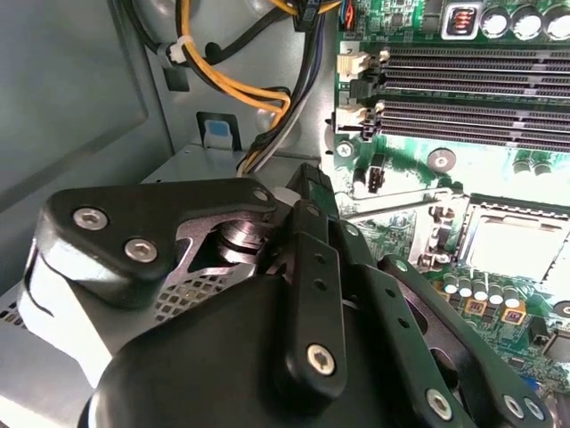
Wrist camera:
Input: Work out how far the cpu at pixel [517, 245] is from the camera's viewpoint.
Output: 157 millimetres
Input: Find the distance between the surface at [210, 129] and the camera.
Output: 198 millimetres
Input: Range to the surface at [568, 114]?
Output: 122 millimetres
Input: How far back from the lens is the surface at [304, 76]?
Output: 143 millimetres
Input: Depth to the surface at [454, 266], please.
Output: 179 millimetres
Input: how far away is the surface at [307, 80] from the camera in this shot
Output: 144 millimetres
